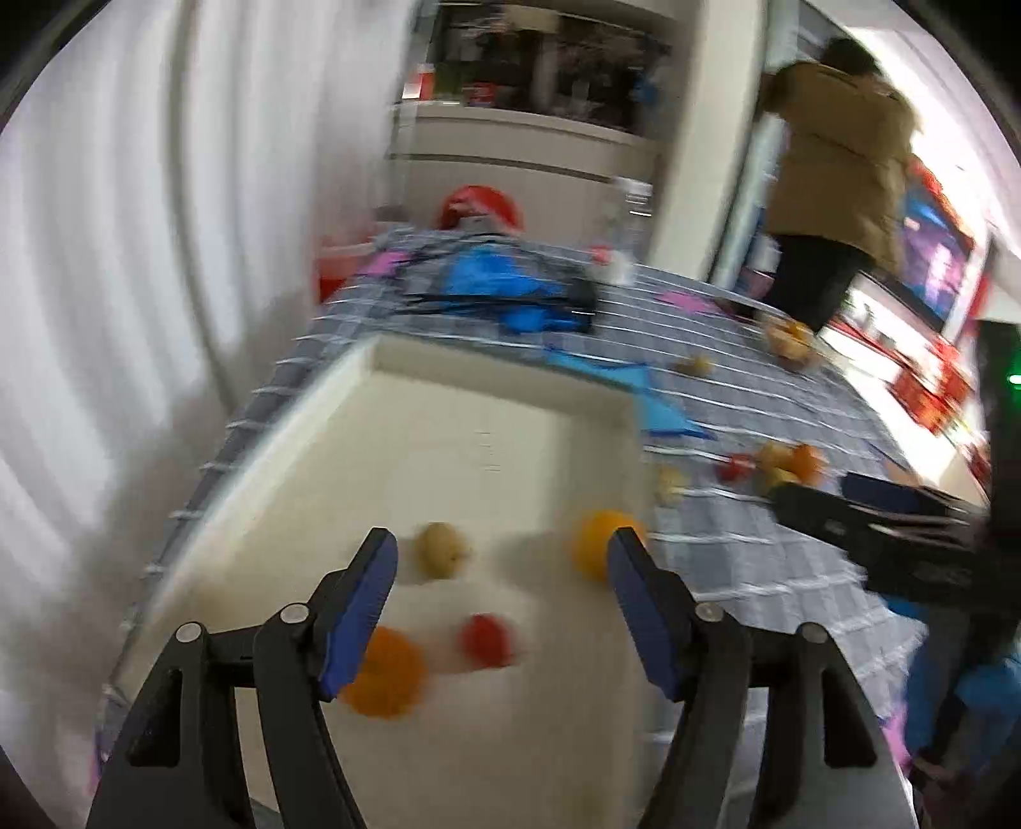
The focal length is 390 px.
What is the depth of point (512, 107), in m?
1.448
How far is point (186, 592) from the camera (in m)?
0.126
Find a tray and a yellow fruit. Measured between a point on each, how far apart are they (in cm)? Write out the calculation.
Tray: at (413, 433), depth: about 24.8 cm
Yellow fruit: at (600, 525), depth: about 17.9 cm
Offset in the image plane: about 11.3 cm
Depth offset = 24.8 - 17.9 = 6.9 cm
Distance = sqrt(offset in the image plane^2 + depth offset^2) = sqrt(11.3^2 + 6.9^2) = 13.2 cm
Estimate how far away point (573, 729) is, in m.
0.129
